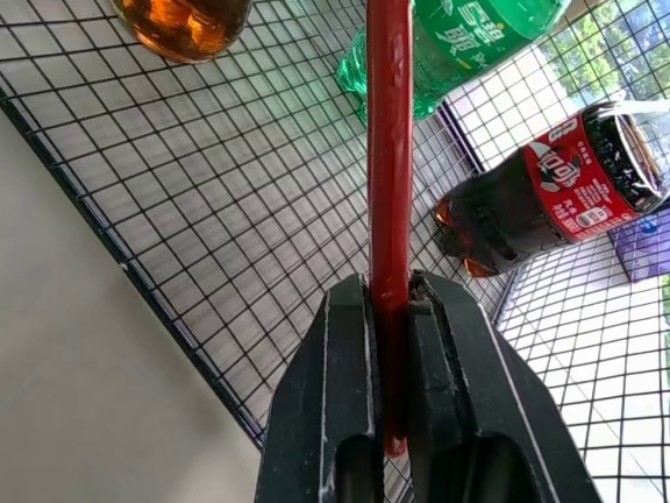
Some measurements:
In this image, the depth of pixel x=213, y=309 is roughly 7 in.
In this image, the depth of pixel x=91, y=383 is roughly 5 in.
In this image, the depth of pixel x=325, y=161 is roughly 9 in.
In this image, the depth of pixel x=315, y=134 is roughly 9 in.
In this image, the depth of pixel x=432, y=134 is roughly 13 in.
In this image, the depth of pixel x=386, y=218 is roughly 3 in.
